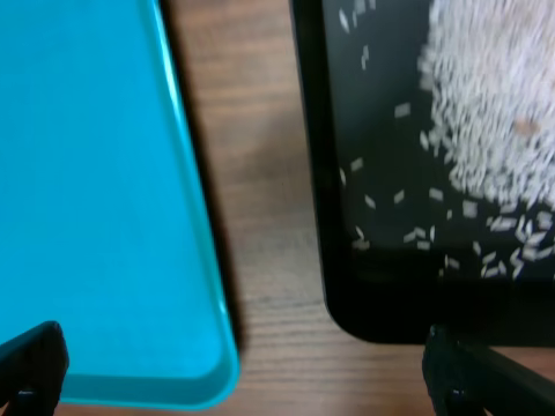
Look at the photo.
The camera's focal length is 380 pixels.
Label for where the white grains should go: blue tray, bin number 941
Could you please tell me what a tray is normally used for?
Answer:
A tray is normally used for holding or carrying things.
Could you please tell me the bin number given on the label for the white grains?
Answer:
The label gives bin number 941.
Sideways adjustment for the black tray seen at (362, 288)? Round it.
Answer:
My estimate is 6 cm to the right.
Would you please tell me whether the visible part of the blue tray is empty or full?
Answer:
The visible part of the blue tray is empty.
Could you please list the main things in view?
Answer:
Two trays, white grains, a wooden surface, gripper fingers
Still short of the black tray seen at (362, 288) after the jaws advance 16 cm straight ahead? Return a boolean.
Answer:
false
